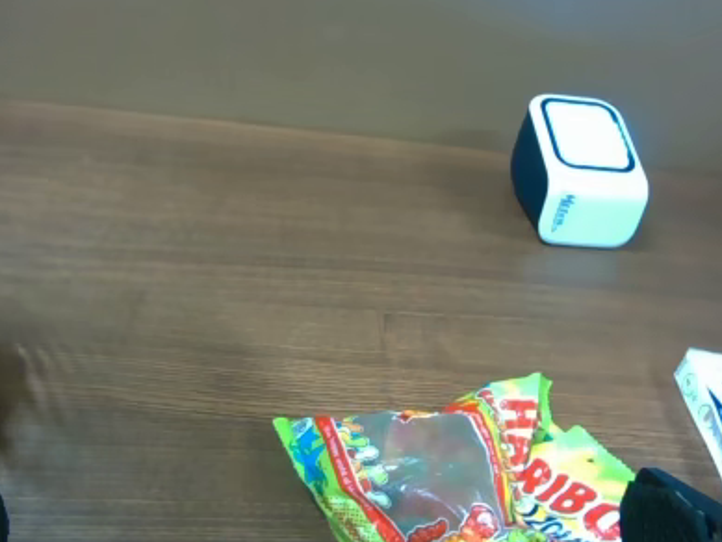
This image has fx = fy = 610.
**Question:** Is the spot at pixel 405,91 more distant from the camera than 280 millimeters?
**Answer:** yes

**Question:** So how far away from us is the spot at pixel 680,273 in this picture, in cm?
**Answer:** 52.4 centimeters

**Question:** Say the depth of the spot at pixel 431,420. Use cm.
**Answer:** 30.2 centimeters

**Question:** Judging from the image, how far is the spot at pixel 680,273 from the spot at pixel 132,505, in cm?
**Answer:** 46.3 centimeters

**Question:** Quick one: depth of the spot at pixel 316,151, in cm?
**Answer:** 59.2 centimeters

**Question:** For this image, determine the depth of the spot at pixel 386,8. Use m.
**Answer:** 0.566 meters

